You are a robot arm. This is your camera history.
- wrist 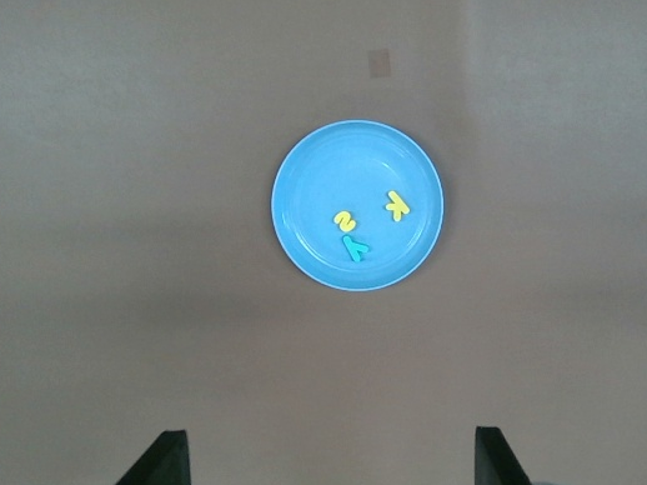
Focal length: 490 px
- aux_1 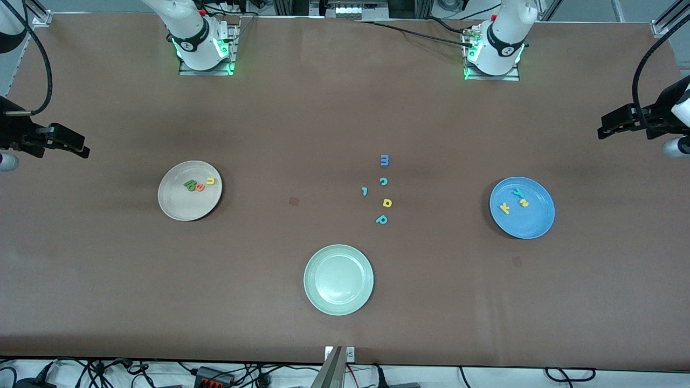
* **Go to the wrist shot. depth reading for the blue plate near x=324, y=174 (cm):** 56.6
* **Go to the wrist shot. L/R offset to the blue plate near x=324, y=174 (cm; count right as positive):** -3.8
